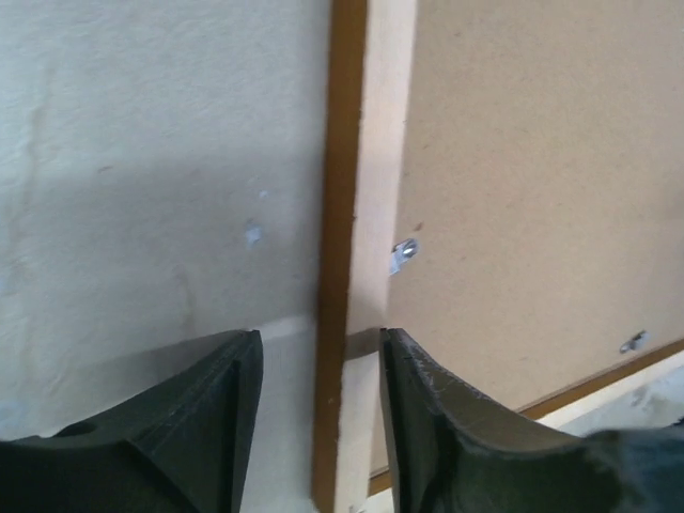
Input: What distance is the spot at (296, 91) from the camera at?
Output: 5.1 inches
Input: Give me the range from the camera to the spot at (509, 237).
Output: 7.5 inches
Input: nearer the camera? the spot at (168, 397) or the spot at (617, 359)
Output: The spot at (168, 397)
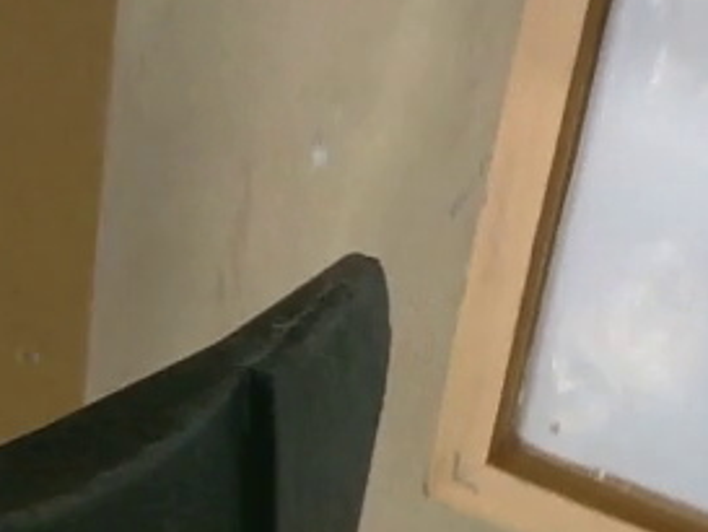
Input: What distance is the spot at (595, 400) from the camera at?
Output: 10.6 inches
Input: Give me the range from the camera to the spot at (224, 102).
Output: 12.3 inches
Input: nearer the camera? the spot at (208, 268) or the spot at (670, 312)
Output: The spot at (670, 312)
